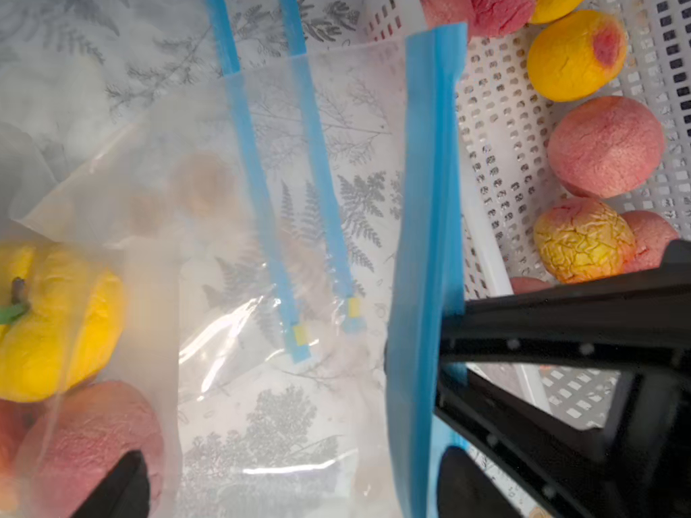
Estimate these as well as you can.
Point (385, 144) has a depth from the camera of 34.5 centimeters.
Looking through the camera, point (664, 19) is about 36.8 centimeters away.
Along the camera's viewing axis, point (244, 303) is 30.4 centimeters out.
